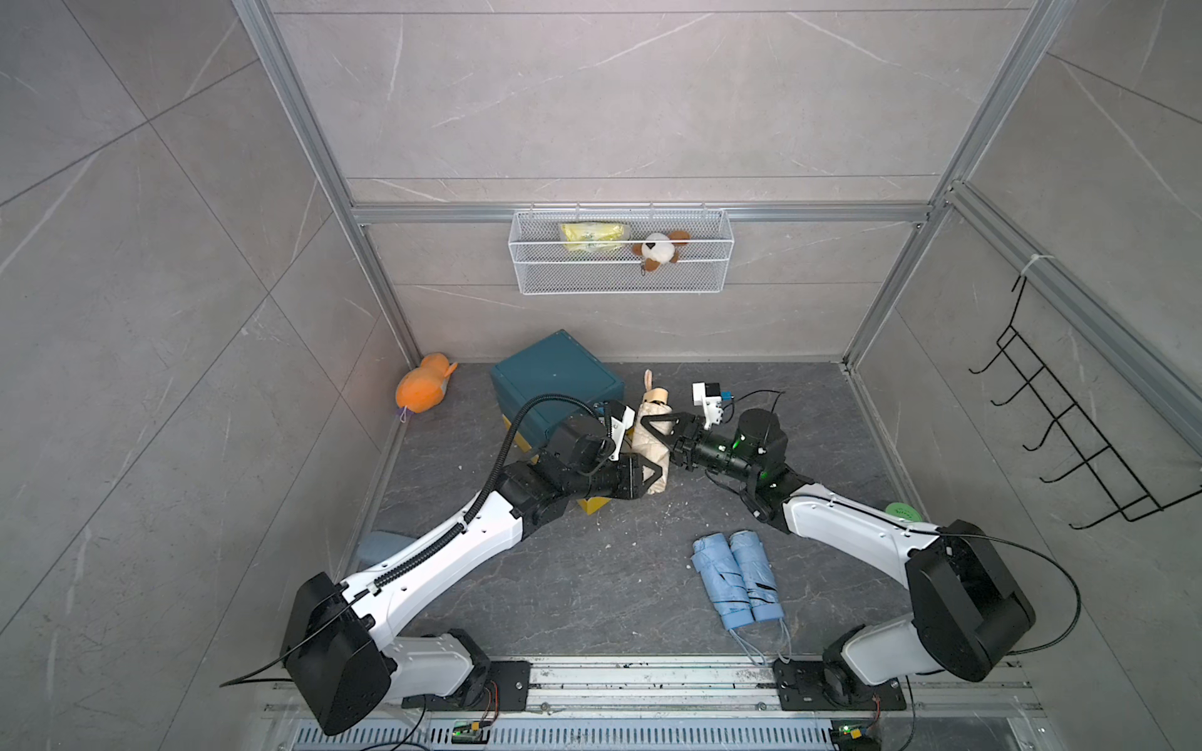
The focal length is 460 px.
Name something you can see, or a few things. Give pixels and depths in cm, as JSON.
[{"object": "orange plush toy", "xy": [420, 390], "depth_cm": 107.6}, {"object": "yellow packet in basket", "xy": [591, 238], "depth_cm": 85.3}, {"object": "aluminium frame profile", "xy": [1053, 276], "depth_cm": 67.9}, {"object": "brown white plush dog", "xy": [655, 250], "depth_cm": 87.0}, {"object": "aluminium base rail", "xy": [715, 704], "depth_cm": 74.6}]
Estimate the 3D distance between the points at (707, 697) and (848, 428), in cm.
68.4
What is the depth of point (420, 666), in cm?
53.6
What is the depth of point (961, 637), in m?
0.43
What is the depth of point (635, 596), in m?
0.85
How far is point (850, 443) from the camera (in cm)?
106.6
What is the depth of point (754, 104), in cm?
79.9
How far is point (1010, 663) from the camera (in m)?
0.78
